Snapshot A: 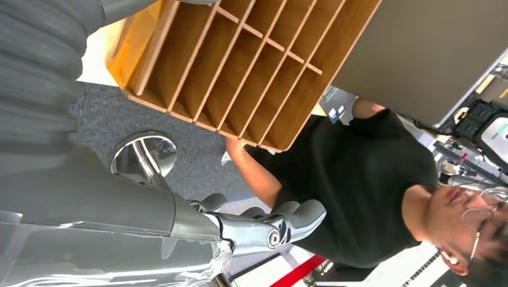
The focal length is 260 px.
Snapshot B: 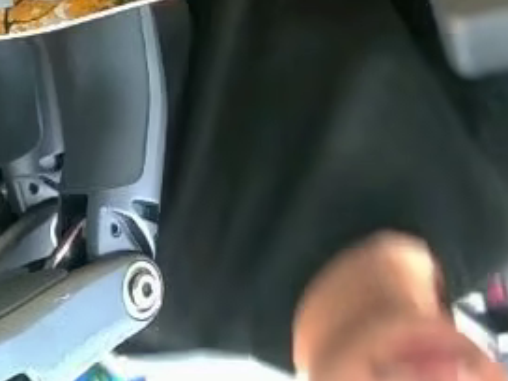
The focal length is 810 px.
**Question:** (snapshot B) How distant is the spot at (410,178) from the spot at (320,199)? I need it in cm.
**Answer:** Best guess: 7.9 cm.

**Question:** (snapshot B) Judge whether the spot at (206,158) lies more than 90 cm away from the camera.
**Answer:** no

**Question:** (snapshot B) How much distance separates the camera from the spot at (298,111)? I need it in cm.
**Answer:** The spot at (298,111) sits about 67.5 cm away.

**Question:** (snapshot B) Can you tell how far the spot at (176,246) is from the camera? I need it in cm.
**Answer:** It's roughly 67.3 cm from the lens.

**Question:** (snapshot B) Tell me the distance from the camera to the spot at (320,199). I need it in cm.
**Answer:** The depth is 66.2 cm.

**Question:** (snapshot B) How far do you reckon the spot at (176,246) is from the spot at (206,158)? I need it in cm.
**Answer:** 7.7 cm or so.

